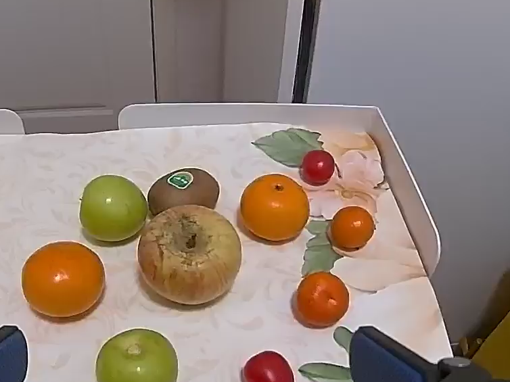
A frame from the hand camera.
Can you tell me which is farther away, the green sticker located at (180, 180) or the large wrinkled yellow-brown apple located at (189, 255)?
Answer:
The green sticker is further.
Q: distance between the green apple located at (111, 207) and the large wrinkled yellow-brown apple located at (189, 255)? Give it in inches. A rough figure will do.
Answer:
approx 3 in
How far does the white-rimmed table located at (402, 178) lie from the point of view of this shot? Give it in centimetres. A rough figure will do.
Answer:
Close to 44 cm.
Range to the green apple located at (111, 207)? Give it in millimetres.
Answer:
Looks like 397 mm.
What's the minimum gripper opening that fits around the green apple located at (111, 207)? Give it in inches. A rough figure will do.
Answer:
That'd be about 2 in.
